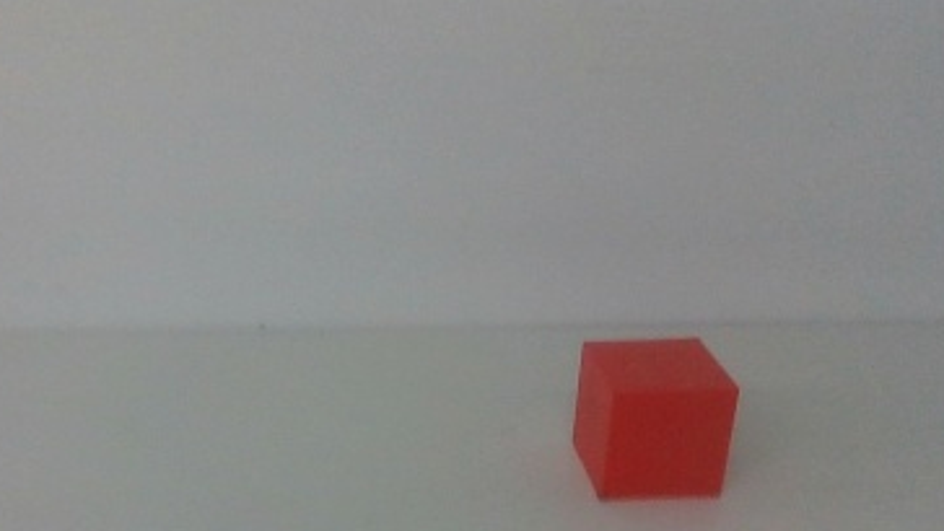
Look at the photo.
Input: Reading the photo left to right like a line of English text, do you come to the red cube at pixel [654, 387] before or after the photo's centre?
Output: After.
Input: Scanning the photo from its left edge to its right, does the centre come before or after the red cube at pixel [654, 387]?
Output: Before.
